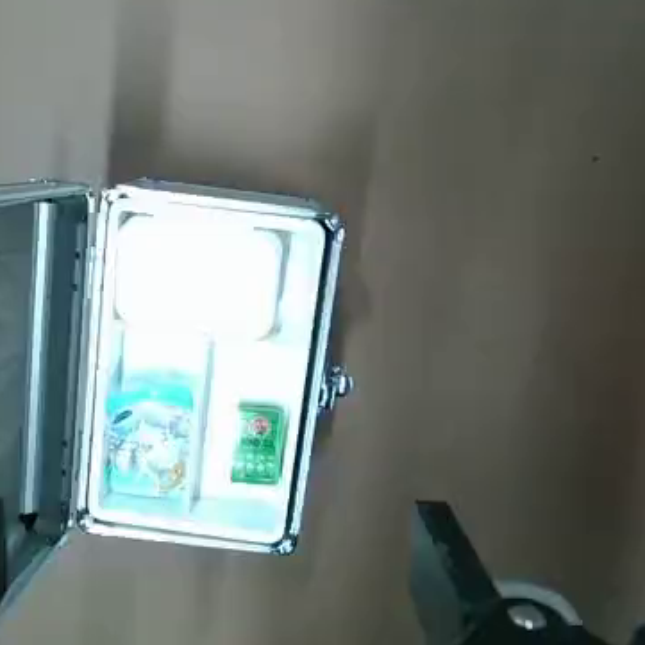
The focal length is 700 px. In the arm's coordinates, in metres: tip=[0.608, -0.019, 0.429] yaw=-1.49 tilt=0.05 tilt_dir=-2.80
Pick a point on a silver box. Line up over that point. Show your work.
Silver box: at (106, 361)
Going straight down, the gripper lands at: (239, 279)
Error right in the picture ≈ -0.094 m
Error up in the picture ≈ -0.058 m
Picture right, in the arm's axes = (cos(yaw), sin(yaw)) = (cos(-1.49), sin(-1.49)) = (0.081, -0.997)
Picture up, in the arm's axes = (-sin(yaw), cos(yaw)) = (0.997, 0.081)
Move = error right × picture right + error up × picture up = -0.094 × (0.081, -0.997) + (-0.058) × (0.997, 0.081) = (-0.065, 0.089) m
Goal = tip + move = (0.608, -0.019) + (-0.065, 0.089) = (0.543, 0.070) m
Length of the move = √((-0.065)² + 0.089²) = 0.110 m
Lined up before the move (within 0.02 m)? 0.110 ≥ 0.02, so no
